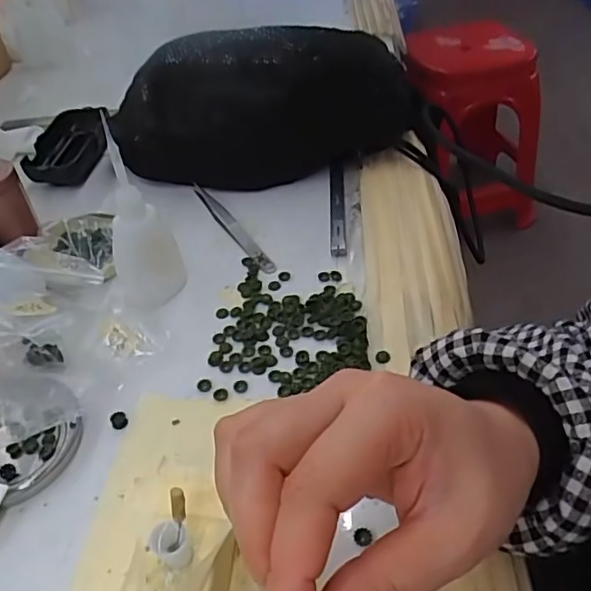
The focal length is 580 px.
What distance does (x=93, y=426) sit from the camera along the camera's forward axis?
31.8 cm

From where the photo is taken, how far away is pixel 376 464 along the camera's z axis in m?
0.17

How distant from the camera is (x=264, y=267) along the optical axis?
408mm

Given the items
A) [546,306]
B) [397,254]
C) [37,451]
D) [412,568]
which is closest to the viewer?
[412,568]

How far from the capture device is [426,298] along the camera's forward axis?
1.199 feet

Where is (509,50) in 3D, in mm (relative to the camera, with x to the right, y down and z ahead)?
(523, -599, 1421)

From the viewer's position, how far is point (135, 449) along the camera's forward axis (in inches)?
12.06

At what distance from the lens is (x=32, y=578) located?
0.26 m

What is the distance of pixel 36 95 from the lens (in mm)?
714

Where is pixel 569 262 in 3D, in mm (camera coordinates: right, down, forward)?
(739, -89, 1566)

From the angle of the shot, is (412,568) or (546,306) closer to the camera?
(412,568)

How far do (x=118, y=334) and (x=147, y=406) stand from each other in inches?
2.46

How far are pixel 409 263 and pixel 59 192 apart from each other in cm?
31.9

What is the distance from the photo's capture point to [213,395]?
0.33m

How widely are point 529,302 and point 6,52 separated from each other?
1.33m

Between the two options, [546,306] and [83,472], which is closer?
[83,472]

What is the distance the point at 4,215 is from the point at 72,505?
0.23 meters

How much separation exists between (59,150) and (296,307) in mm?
331

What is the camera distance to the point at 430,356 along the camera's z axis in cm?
28.6

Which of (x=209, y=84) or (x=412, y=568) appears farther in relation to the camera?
(x=209, y=84)

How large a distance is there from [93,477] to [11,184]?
233 millimetres

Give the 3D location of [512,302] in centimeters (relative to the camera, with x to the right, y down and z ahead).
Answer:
(58.1, 2.0, 155.7)

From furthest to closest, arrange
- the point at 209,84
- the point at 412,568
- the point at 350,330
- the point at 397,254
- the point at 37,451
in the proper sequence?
the point at 209,84
the point at 397,254
the point at 350,330
the point at 37,451
the point at 412,568
